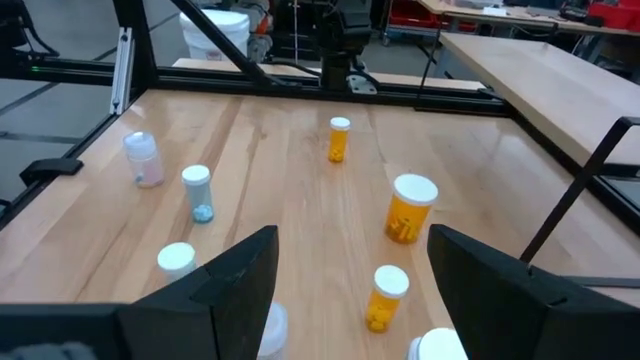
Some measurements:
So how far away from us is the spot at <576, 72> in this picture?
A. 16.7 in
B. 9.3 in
A.
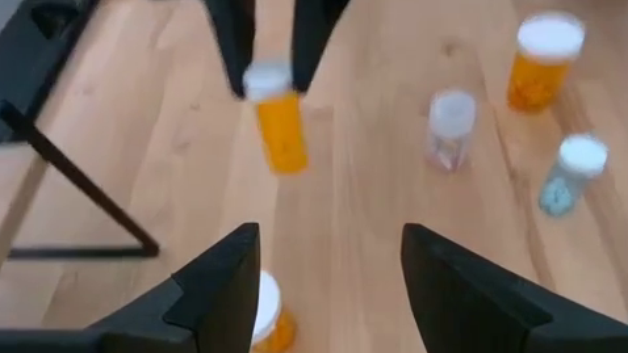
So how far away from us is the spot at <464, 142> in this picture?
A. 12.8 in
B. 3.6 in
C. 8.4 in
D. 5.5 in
A.
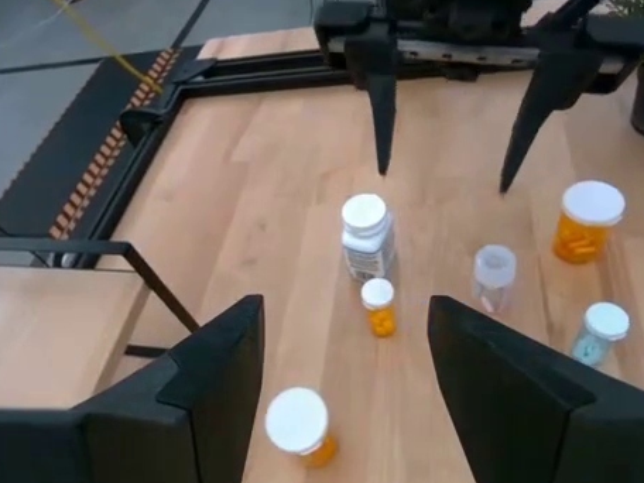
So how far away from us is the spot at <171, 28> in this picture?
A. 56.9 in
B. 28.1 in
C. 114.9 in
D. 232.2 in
C.
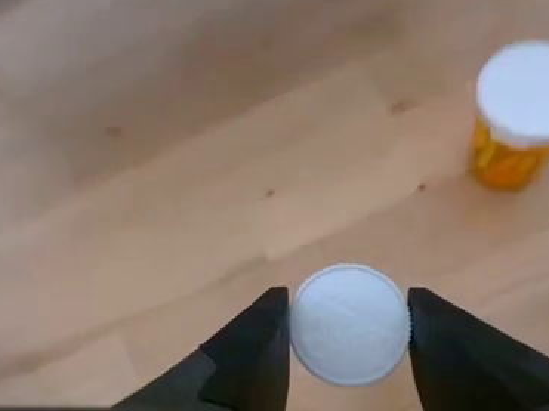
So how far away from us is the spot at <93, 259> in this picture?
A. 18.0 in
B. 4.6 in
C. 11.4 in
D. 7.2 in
C.
